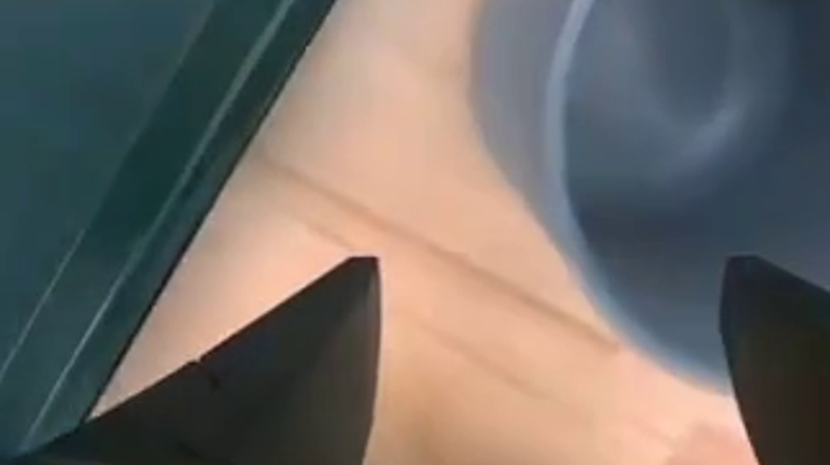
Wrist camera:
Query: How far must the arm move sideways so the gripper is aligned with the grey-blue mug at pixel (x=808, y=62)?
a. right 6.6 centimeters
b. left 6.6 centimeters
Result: a.
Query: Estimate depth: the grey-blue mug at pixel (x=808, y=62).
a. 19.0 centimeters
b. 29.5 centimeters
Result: a.
